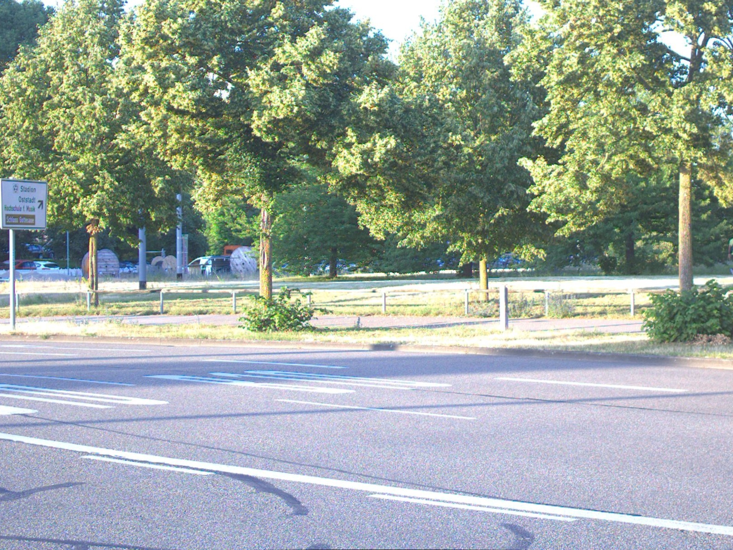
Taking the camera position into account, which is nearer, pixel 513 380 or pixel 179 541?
pixel 179 541

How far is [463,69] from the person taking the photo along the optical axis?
3867 centimetres

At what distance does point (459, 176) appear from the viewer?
3355cm

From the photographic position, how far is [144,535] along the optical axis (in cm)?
880

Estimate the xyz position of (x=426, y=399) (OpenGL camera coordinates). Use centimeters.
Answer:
(68, -140, -1781)

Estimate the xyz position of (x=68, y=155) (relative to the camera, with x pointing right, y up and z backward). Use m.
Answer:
(-8.91, 3.57, -47.02)

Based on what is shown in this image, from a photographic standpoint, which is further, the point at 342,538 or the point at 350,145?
the point at 350,145

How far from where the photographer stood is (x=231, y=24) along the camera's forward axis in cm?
3209

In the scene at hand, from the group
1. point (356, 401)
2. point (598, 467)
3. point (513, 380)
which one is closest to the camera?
point (598, 467)

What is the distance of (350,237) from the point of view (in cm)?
7798

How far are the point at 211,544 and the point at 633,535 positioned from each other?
2.39 m

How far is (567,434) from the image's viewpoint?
14.1 m

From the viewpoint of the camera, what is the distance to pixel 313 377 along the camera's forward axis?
21.4 metres

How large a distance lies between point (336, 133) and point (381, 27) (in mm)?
2518

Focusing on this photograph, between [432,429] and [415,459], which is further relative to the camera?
[432,429]

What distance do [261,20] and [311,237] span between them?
4605cm

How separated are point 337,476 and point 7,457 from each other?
114 inches

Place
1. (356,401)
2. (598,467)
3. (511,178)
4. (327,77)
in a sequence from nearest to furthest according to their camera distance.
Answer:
1. (598,467)
2. (356,401)
3. (327,77)
4. (511,178)

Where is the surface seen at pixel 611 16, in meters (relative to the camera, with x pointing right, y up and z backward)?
(3.86, 4.05, -24.69)

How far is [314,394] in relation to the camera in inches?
720

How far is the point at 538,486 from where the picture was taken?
10.8 metres

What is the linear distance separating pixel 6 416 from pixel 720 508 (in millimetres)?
8196

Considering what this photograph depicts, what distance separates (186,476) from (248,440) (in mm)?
2386
